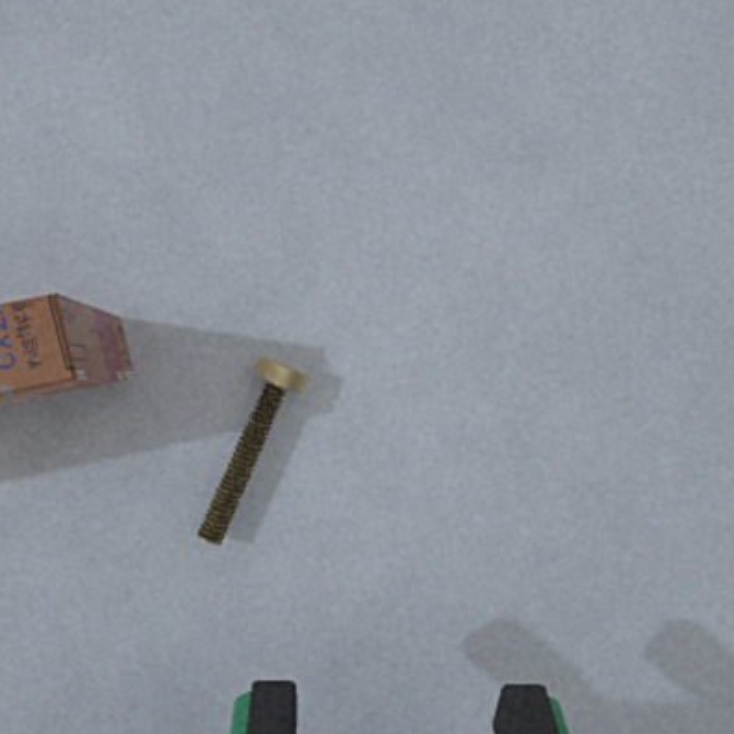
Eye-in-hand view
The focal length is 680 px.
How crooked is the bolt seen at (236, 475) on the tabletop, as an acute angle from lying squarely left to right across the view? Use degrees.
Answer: 66°
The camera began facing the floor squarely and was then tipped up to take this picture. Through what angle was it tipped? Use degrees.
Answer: 8°
